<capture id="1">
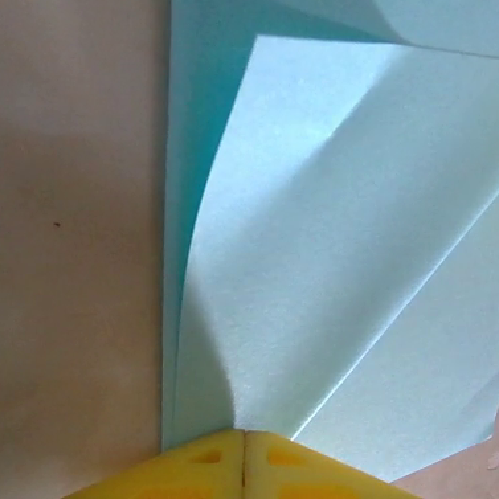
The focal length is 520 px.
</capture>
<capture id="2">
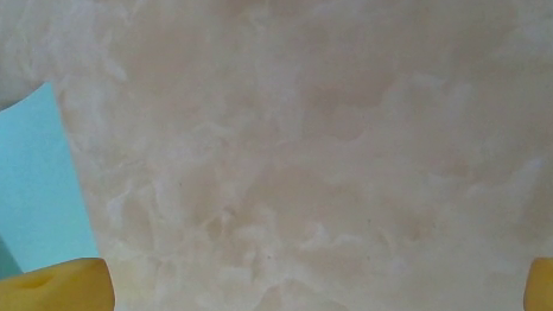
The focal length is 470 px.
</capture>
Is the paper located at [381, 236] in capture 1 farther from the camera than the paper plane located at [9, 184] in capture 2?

Nope

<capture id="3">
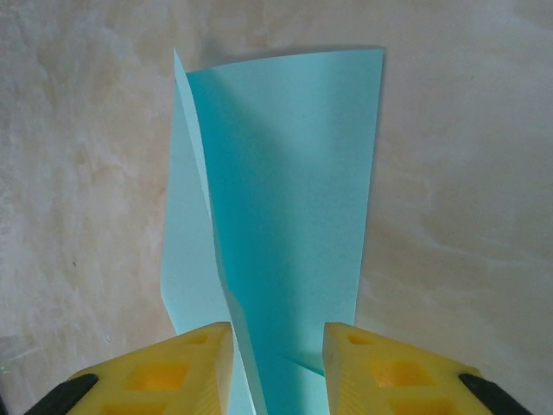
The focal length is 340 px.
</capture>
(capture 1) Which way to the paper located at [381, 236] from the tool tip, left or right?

Right

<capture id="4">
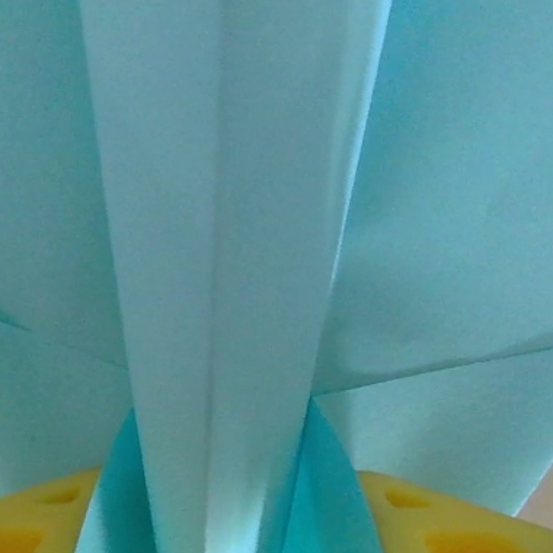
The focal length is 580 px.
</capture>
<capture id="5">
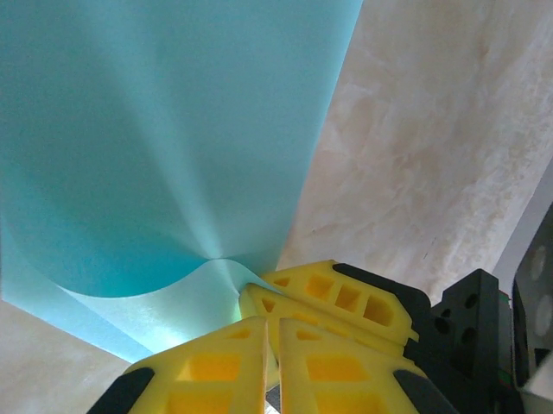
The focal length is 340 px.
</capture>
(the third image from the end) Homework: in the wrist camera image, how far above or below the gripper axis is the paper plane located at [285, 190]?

1.1in up

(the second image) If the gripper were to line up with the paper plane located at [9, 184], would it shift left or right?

Left

